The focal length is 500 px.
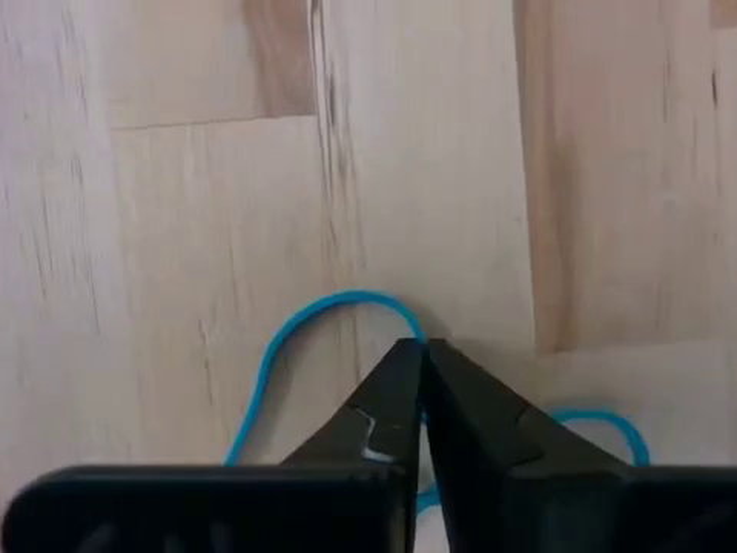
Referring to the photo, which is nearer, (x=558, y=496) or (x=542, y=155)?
(x=558, y=496)

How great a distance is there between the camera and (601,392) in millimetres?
89

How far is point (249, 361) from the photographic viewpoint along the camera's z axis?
89 mm

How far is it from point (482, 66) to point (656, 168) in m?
0.035

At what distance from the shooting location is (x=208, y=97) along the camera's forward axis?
0.084 meters

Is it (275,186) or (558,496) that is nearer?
(558,496)

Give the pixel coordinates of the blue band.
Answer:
(409,320)

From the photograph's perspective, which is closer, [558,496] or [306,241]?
[558,496]

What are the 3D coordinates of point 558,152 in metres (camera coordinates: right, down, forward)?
(0.032, -0.021, 0.084)

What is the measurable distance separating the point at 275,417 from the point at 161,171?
47mm

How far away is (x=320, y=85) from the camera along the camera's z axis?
0.083m

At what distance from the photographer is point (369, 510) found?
3.5 cm

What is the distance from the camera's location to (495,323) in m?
0.088

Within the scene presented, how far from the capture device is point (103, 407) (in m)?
0.091

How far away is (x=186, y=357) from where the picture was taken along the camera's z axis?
89 mm

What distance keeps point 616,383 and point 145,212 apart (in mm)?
89

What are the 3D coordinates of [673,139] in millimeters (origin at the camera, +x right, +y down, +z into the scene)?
(52, -24, 83)

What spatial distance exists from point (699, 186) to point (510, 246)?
0.035 meters
